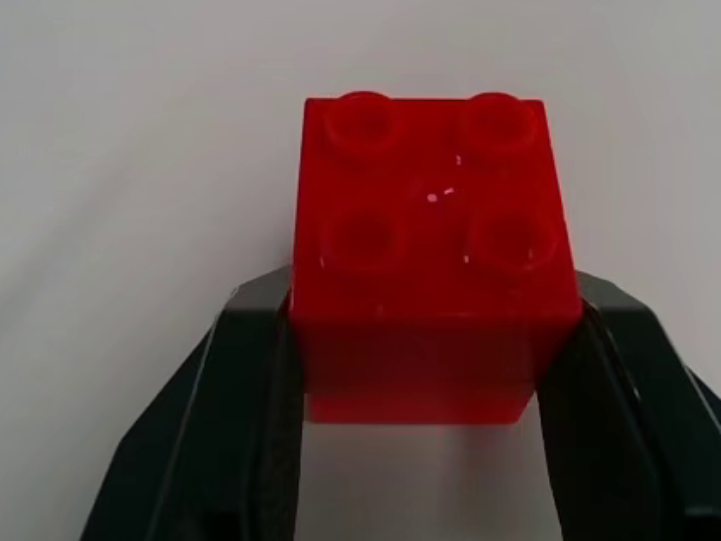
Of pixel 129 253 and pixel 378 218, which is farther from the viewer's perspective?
pixel 129 253

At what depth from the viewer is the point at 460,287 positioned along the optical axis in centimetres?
7.3

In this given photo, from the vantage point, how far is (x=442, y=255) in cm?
7.5

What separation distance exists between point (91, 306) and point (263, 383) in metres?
0.063

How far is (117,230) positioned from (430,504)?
0.072 meters

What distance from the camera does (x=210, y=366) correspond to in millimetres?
67

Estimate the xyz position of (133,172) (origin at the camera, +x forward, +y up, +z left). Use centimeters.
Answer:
(12.8, 1.9, 4.3)

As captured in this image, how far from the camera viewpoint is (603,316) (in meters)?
0.072

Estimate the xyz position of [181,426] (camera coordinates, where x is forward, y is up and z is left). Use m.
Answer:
(0.064, -0.014, 0.016)

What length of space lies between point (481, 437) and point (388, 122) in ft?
0.153

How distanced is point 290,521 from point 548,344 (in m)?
0.035

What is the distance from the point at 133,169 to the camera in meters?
0.129

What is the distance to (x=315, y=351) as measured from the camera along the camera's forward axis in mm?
80

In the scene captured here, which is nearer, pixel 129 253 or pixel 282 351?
pixel 282 351

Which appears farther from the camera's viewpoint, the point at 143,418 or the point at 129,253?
the point at 129,253

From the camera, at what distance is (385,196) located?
7.9 centimetres

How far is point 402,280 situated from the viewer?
0.074m

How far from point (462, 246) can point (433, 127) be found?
0.055 ft

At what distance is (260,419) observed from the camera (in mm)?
63

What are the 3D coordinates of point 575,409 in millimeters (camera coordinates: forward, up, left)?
(75, -15, -24)

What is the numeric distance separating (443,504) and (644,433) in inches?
1.53
